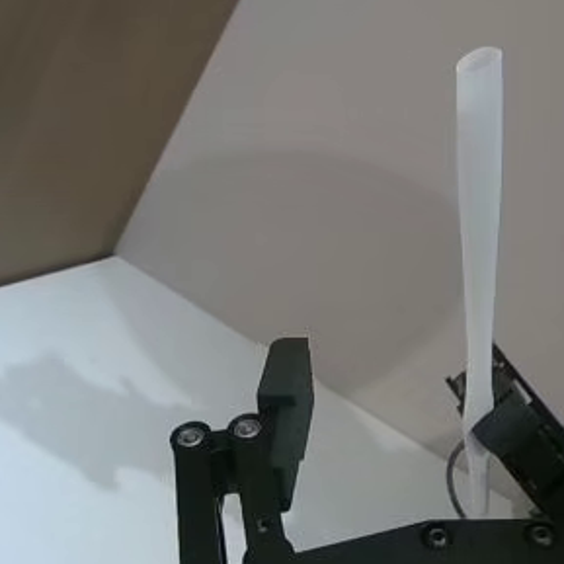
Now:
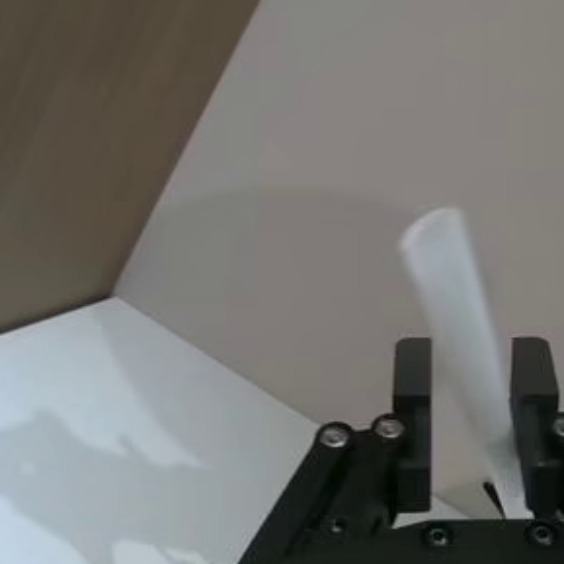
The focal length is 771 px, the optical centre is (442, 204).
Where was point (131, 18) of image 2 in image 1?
out of view
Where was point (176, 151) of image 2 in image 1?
[174, 114]
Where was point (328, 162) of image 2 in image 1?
[320, 124]
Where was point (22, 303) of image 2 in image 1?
[27, 256]
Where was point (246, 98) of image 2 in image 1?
[241, 63]
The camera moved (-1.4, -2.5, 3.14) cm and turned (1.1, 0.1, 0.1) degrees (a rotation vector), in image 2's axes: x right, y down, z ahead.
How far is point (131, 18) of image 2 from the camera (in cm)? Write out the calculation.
Match in image 1: out of view, so can't triangulate
Depth ~ 56.7 cm
